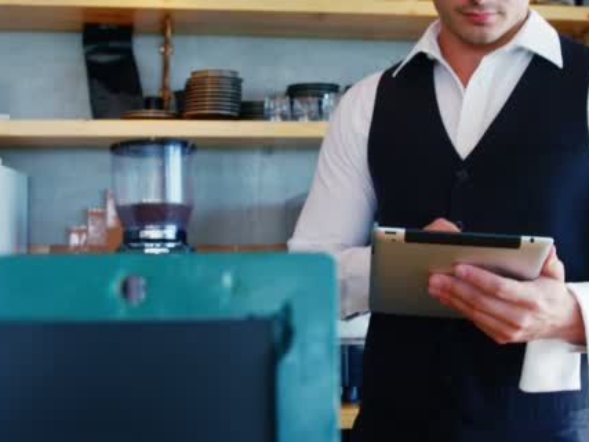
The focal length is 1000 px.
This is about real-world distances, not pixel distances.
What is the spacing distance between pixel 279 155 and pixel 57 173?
0.68 m

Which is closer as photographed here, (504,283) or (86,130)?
(504,283)

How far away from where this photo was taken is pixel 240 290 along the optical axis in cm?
42

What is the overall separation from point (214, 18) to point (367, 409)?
1641 mm

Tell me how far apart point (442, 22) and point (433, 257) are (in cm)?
53

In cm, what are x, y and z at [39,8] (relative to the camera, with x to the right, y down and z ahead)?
(-70, -58, 277)

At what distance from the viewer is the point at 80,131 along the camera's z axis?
2.74 meters

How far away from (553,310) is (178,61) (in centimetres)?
209

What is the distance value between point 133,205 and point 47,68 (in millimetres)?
534

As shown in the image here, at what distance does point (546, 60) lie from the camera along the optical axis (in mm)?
1497

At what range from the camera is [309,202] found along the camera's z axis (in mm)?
1617

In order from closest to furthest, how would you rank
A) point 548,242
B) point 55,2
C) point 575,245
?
1. point 548,242
2. point 575,245
3. point 55,2

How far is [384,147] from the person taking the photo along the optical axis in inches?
61.6

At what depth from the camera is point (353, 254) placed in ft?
4.93

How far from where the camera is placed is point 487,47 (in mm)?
1560

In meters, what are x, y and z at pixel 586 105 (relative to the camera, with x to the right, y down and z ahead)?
(0.43, -0.17, 1.45)

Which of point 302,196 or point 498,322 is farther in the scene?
point 302,196

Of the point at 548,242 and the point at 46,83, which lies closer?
the point at 548,242

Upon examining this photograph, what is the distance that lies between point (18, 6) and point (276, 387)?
2.52m

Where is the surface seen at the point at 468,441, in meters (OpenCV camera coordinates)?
(0.24, 0.31, 1.40)

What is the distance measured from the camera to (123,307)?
42 centimetres

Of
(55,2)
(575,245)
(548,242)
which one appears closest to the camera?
(548,242)

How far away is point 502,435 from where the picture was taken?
1383 mm
